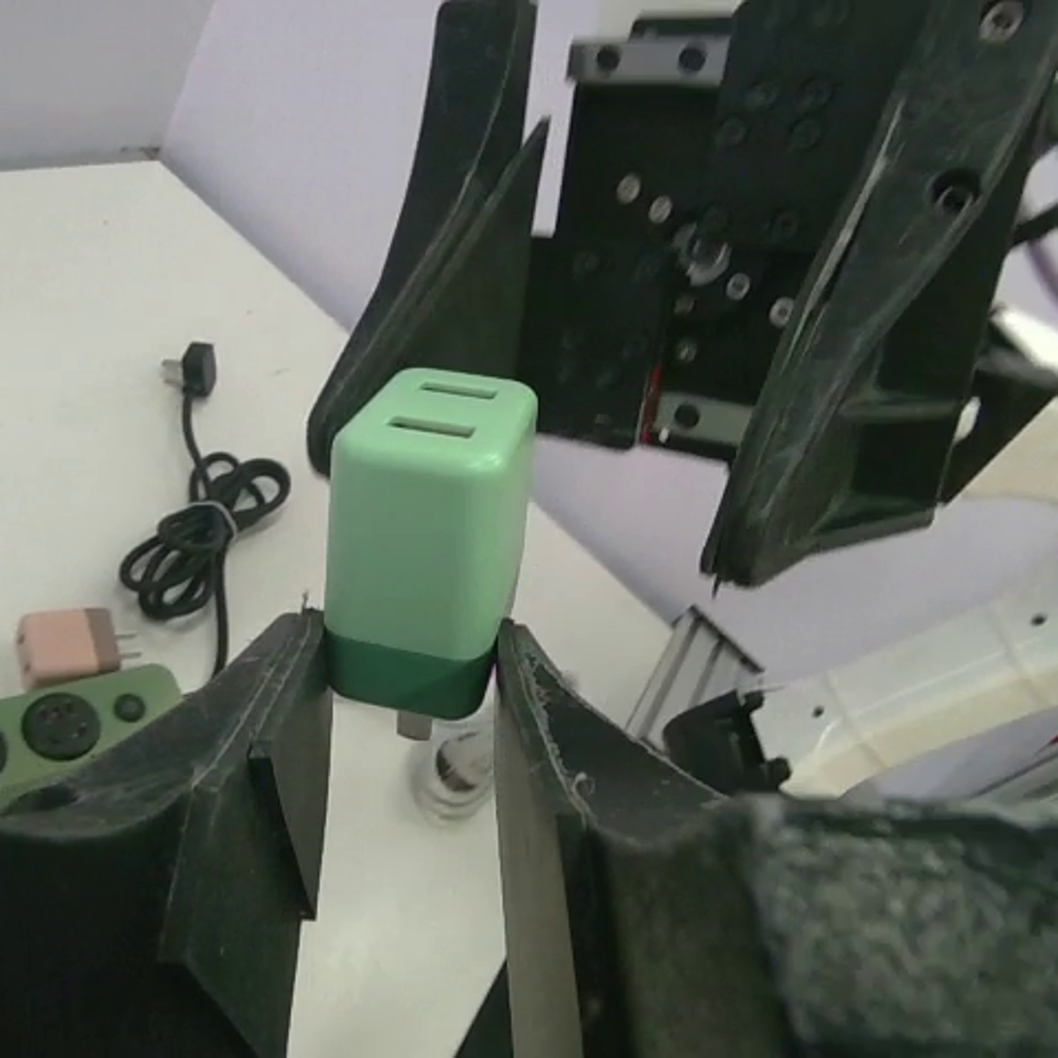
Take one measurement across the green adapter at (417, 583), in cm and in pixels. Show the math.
True size ≈ 5.7 cm
Edges: (401, 711), (444, 370)
Size in the image = √((444 − 401)² + (711 − 370)²) = 344 px
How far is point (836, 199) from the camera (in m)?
0.175
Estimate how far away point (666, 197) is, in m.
0.200
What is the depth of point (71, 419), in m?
0.589
